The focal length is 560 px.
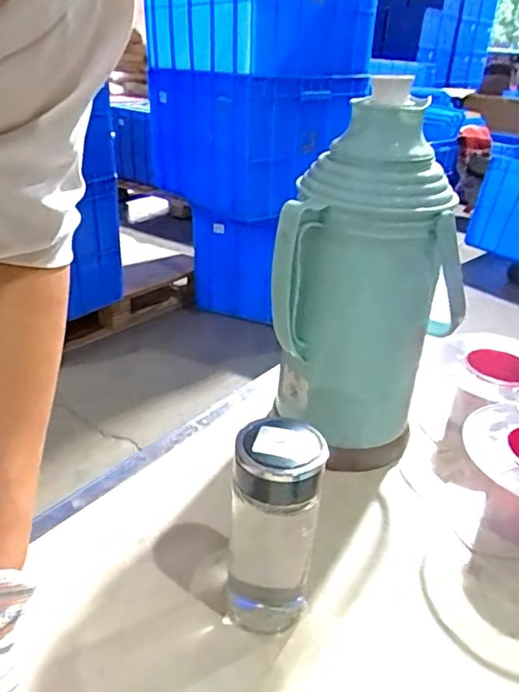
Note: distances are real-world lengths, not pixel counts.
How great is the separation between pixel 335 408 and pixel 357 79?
1.315 metres

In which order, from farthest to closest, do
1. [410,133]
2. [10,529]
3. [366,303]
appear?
[366,303] → [410,133] → [10,529]

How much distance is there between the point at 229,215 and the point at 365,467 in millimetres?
1378

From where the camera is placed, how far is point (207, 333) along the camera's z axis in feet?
6.618

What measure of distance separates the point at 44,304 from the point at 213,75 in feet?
5.870

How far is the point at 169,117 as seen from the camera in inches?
76.93

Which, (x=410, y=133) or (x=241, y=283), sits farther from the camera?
(x=241, y=283)

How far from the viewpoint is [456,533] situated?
0.560 meters

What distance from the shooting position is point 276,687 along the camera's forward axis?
41.7cm

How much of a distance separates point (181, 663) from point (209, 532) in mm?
128

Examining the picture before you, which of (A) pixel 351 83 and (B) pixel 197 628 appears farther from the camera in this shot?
(A) pixel 351 83

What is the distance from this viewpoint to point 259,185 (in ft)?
5.931

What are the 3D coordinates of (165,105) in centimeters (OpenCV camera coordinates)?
(-32.9, -83.8, 195.3)

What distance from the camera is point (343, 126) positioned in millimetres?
1648

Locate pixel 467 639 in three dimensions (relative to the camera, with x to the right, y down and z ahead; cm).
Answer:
(17.0, 23.9, 46.3)

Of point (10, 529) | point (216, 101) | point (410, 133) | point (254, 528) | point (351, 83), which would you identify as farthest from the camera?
point (216, 101)

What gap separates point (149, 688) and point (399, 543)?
26.3 cm

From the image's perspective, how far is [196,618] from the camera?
0.462m

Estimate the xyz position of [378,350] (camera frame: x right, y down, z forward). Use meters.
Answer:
(0.125, 0.004, 0.597)

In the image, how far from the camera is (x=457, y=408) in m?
0.706

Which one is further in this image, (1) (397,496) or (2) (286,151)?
(2) (286,151)

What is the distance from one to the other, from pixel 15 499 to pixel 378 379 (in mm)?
402

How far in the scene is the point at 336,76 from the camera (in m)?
1.646
